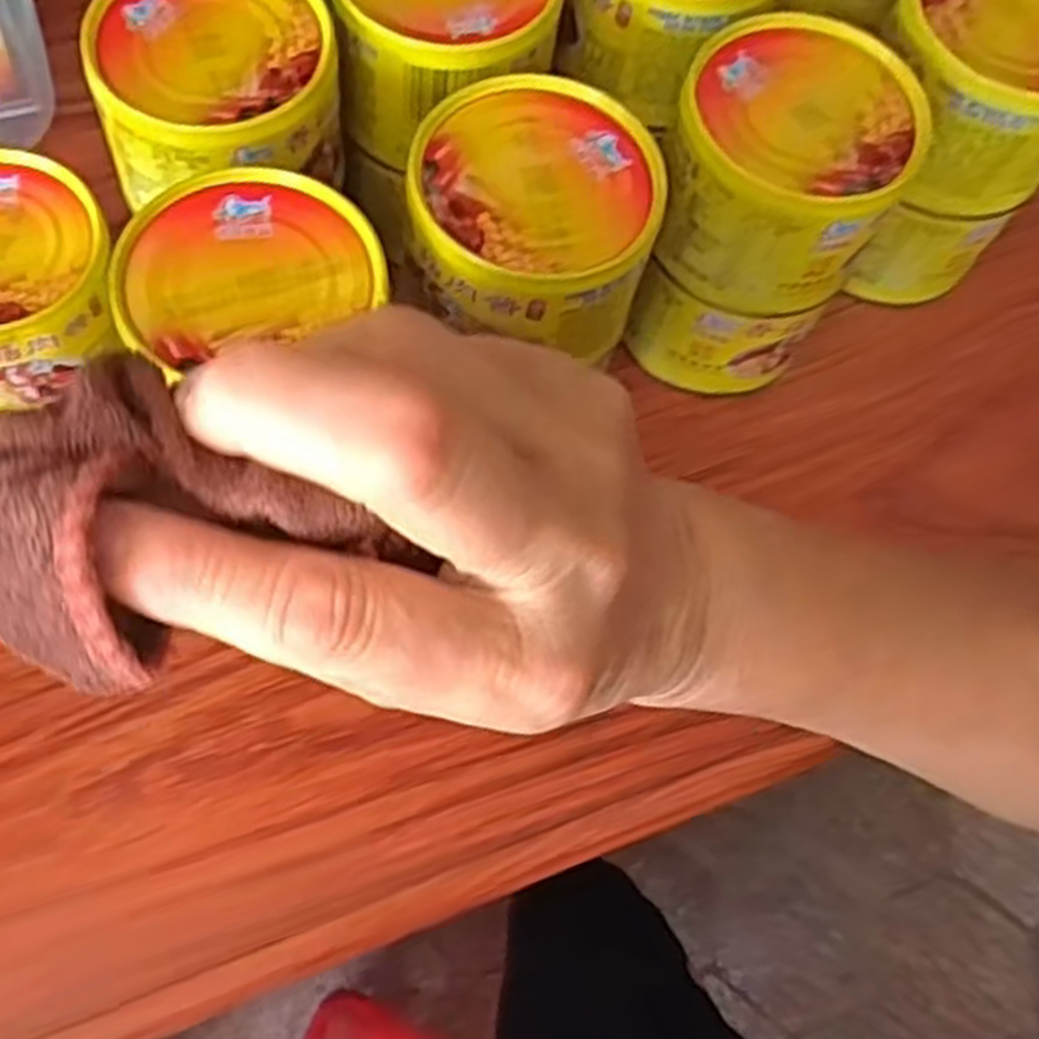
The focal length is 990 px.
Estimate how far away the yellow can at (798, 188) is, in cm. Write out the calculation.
Endpoints: (792, 12), (792, 314)
Real size: about 9.5 cm
Apparent size = 314 - 12 = 302 px
Depth = focal length * real size / apparent size = 990 * 9.5 / 302 = 31.1 cm
